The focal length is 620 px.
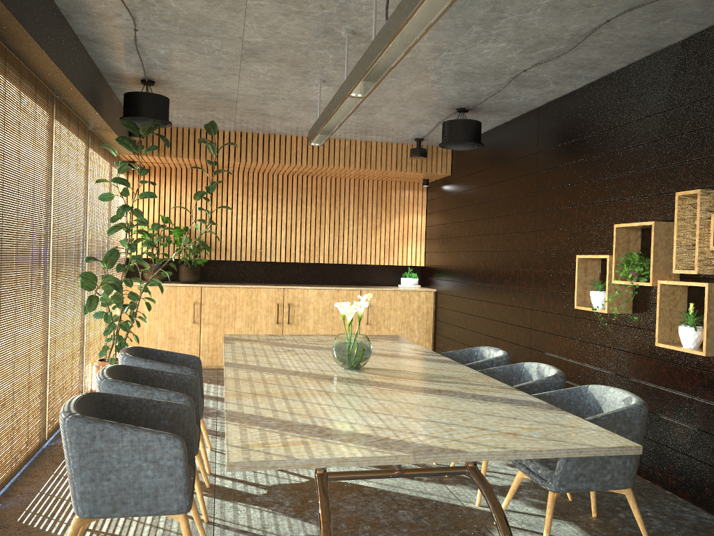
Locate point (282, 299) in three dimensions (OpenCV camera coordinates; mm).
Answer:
(-1157, 490, 9543)

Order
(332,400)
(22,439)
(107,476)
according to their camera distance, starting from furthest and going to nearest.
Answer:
1. (22,439)
2. (332,400)
3. (107,476)

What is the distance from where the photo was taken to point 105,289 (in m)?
6.59

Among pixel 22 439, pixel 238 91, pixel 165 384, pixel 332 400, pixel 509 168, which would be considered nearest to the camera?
pixel 332 400

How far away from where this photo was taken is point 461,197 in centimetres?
909

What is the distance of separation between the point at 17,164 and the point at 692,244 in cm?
491

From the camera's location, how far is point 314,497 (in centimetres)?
445

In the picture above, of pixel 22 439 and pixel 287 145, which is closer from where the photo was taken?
pixel 22 439

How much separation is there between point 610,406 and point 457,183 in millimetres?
5731

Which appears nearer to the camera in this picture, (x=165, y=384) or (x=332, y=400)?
(x=332, y=400)

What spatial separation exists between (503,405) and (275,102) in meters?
4.89

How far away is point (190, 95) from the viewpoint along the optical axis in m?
6.91

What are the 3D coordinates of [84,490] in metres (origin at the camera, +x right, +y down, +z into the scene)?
(-1.32, 1.07, 2.98)

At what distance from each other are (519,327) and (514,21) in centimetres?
377

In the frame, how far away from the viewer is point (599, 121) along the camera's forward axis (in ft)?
19.0

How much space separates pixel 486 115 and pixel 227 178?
4.57 meters

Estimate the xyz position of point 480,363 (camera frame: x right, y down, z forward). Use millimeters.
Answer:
(1063, 823, 5309)

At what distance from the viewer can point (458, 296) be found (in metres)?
9.12

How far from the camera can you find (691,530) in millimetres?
4078

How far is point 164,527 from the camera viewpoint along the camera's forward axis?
3886 millimetres

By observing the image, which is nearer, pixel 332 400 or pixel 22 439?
pixel 332 400

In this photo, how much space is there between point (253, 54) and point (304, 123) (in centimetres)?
277

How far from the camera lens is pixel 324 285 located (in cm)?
1042
